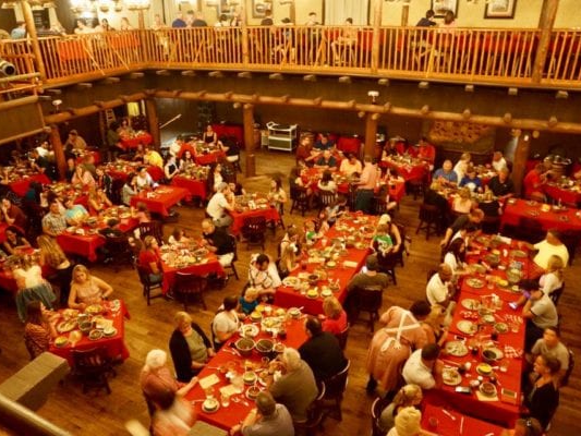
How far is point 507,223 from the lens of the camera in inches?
418

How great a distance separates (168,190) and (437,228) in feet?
21.9

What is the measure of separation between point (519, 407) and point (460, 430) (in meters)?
0.94

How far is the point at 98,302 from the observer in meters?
7.60

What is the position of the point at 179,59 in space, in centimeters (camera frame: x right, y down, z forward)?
(-353, -503, 1522)

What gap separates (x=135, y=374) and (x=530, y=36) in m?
10.7

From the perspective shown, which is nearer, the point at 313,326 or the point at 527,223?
the point at 313,326

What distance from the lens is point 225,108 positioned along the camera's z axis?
20736mm

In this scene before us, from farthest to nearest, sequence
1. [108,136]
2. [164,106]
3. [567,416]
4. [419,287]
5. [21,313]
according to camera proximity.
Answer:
[164,106] → [108,136] → [419,287] → [21,313] → [567,416]

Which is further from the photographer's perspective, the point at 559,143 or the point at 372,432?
the point at 559,143

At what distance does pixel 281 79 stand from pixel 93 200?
666 centimetres

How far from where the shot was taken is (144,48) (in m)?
15.3

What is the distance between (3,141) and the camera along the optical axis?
10.2 metres

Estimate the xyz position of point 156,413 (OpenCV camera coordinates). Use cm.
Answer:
(-130, 190, 465)

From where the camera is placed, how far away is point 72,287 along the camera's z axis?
750 centimetres

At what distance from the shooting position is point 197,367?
631 centimetres

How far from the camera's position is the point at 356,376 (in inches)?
288

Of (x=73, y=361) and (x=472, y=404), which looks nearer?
(x=472, y=404)

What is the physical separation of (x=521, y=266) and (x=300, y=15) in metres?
13.7

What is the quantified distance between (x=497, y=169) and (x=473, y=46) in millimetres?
3175

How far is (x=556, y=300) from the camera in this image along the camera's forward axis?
25.1 ft

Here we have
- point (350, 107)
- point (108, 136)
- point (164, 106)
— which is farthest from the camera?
point (164, 106)

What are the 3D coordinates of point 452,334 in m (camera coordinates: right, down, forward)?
(2.21, 1.58, 6.59)
